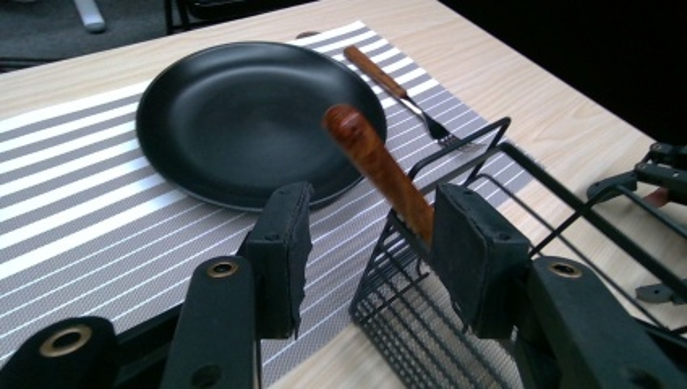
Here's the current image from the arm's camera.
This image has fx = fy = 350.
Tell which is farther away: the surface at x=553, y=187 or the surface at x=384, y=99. The surface at x=384, y=99.
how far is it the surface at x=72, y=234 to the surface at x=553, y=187 11.8 inches.
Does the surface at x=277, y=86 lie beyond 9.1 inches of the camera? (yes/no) Yes.
